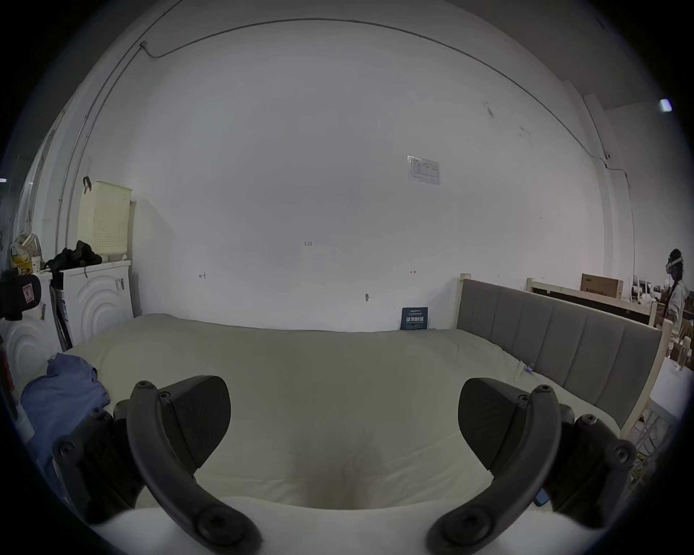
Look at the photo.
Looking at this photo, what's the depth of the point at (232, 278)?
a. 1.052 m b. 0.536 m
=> a. 1.052 m
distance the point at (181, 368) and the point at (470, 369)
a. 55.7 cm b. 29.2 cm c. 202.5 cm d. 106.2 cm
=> d. 106.2 cm
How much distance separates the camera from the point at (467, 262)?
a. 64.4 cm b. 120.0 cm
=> b. 120.0 cm
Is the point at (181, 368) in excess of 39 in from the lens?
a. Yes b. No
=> b. No
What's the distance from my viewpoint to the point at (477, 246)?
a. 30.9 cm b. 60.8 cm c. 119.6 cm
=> c. 119.6 cm
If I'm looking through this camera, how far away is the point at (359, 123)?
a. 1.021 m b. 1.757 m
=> a. 1.021 m
